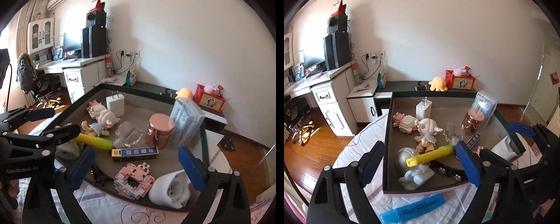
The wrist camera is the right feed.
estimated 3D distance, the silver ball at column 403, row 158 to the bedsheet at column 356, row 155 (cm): 11.2
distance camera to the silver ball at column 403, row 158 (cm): 14.5
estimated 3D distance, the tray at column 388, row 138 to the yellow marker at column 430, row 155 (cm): 7.2
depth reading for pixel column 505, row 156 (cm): 13.9
